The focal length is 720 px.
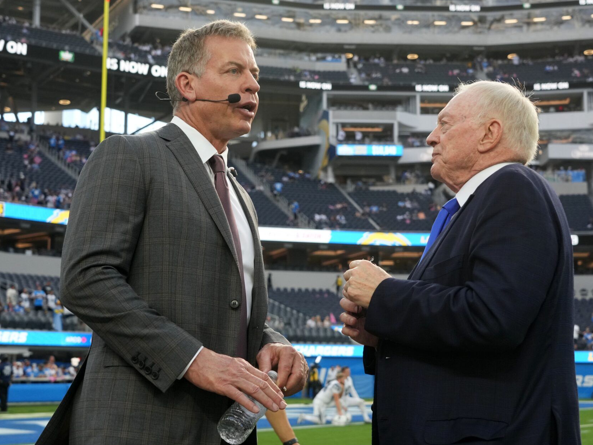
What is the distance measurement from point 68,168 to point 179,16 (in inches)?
639

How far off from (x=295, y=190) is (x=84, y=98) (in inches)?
612

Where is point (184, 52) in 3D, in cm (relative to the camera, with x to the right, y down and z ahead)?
(-45, -68, 290)

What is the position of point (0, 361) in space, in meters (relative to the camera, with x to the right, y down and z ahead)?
(-8.68, 4.08, 21.23)

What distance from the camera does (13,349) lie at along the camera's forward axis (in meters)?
24.3

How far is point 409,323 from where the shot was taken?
8.04 ft

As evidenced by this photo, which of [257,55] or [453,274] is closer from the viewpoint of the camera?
[453,274]

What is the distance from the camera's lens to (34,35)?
135 feet

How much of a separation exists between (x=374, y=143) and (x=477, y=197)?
4570cm

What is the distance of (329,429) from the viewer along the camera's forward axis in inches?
581

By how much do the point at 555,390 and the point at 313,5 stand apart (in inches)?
2073

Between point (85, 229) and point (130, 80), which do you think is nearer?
point (85, 229)

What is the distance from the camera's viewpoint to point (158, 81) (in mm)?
43802

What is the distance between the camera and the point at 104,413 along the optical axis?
241cm

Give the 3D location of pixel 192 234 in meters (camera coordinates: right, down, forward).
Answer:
(-0.37, 0.04, 2.56)

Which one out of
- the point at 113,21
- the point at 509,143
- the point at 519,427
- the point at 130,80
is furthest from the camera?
the point at 113,21

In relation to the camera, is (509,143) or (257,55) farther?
(257,55)

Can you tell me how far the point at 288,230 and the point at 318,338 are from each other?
10875 millimetres

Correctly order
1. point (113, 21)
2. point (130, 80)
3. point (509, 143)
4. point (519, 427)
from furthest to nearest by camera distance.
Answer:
point (113, 21) > point (130, 80) > point (509, 143) > point (519, 427)

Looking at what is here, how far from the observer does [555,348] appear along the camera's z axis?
97.2 inches

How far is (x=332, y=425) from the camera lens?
15.6 metres

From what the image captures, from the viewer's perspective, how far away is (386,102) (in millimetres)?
52111

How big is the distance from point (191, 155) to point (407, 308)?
999mm
